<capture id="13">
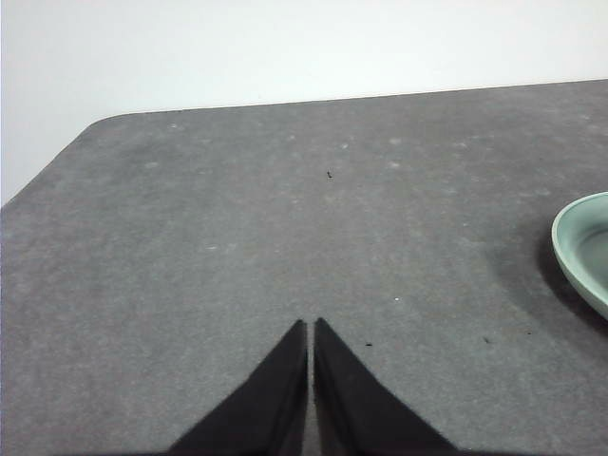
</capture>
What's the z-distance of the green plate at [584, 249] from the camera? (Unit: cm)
33.9
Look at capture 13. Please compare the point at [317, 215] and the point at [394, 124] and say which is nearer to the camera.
point at [317, 215]
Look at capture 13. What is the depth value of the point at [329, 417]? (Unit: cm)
9.3
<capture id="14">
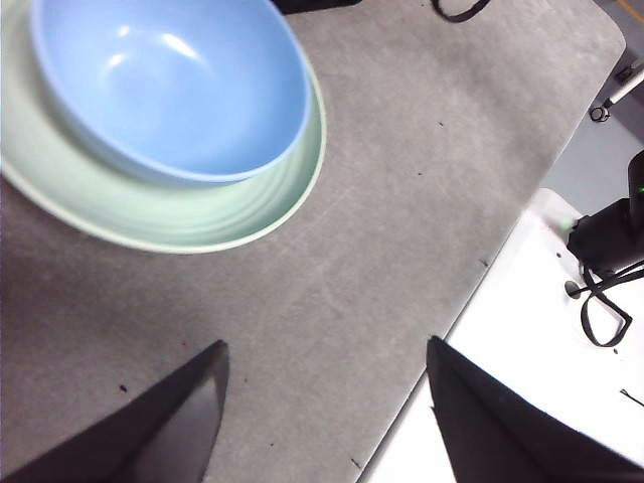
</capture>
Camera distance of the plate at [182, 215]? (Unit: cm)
30.1
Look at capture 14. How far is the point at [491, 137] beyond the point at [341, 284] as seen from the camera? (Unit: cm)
15.1
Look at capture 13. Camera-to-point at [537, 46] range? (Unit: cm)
67.7
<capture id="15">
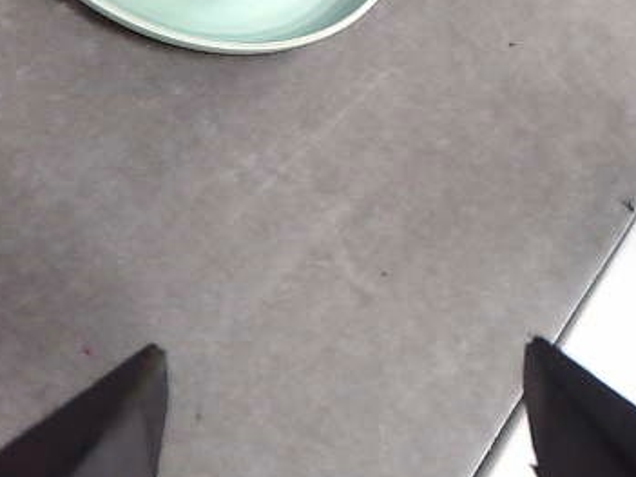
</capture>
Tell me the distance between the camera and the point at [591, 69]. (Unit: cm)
45.2
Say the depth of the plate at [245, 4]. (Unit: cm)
38.1
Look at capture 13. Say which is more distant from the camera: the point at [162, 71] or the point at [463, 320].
point at [162, 71]
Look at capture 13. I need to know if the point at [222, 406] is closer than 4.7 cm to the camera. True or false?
False
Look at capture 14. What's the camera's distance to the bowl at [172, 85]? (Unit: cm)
32.0
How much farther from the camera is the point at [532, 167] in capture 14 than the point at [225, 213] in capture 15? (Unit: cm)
17.4
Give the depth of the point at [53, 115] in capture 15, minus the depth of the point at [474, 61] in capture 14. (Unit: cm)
-22.9
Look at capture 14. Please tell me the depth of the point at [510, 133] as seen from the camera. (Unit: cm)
53.0
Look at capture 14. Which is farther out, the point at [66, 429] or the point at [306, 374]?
point at [306, 374]
